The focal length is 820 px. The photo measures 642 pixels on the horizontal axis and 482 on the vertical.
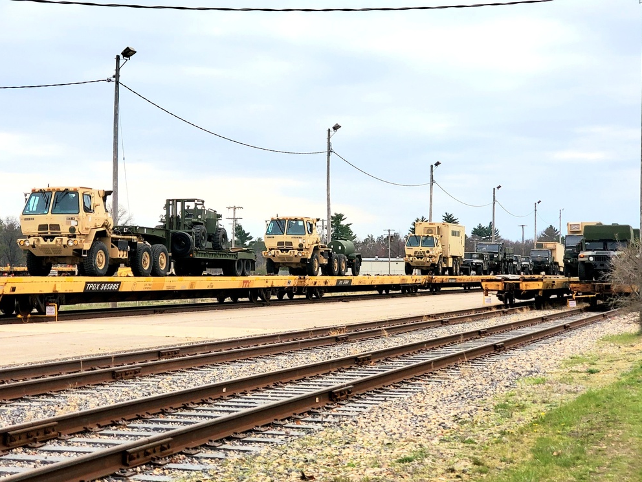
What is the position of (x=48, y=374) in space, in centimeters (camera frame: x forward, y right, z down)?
(1192, -397, 195)

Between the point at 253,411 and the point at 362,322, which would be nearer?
the point at 253,411

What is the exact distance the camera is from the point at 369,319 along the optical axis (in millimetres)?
24968

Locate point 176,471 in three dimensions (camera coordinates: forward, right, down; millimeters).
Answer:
(6665, -1180, 1878)

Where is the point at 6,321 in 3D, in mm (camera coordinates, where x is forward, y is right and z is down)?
(20850, -8019, 2040)

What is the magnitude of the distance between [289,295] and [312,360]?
69.4ft

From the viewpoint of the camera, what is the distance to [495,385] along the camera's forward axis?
11701 millimetres

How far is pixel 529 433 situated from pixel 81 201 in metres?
17.5

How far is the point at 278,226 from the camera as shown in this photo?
34970 millimetres

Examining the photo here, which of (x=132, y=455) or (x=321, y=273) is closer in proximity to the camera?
(x=132, y=455)

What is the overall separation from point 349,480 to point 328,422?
8.22 feet

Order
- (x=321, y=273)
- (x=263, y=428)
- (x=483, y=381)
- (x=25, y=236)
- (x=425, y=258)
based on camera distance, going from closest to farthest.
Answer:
(x=263, y=428), (x=483, y=381), (x=25, y=236), (x=321, y=273), (x=425, y=258)

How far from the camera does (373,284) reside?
37186 millimetres

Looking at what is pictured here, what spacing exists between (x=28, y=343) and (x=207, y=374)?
5652mm

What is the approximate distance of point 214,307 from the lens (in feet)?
95.1

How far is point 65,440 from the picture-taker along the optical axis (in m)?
7.66

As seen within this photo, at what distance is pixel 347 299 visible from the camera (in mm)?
36936

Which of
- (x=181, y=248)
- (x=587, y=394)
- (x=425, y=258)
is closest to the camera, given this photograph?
(x=587, y=394)

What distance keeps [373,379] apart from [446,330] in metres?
9.94

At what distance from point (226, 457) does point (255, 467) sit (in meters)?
0.48

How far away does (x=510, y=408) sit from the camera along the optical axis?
31.4 ft

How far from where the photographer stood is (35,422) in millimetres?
7670

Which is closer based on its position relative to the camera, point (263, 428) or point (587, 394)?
point (263, 428)
